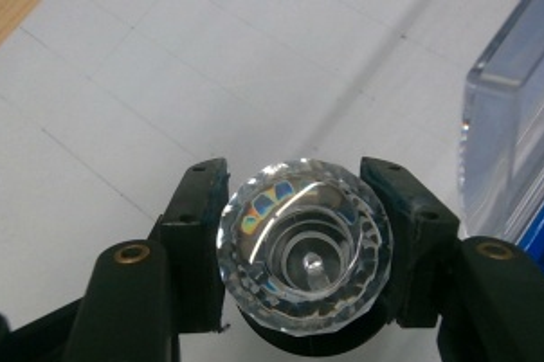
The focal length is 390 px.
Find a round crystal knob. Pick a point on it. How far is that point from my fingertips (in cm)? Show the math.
Where the fingertips would meet: at (291, 199), depth ≈ 10.8 cm
Round crystal knob: at (303, 231), depth ≈ 9.0 cm
Forward = object depth - fingertip depth = 9.0 - 10.8 = -1.8 cm
Right of the fingertips ≈ 0.2 cm
Down from the fingertips ≈ 0.8 cm
Straight-line distance = sqrt(forward^2 + right^2 + down^2) = sqrt((-1.8)^2 + 0.2^2 + 0.8^2) = 2.0 cm
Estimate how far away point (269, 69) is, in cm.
16.3
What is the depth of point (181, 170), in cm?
15.7
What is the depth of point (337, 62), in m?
0.160
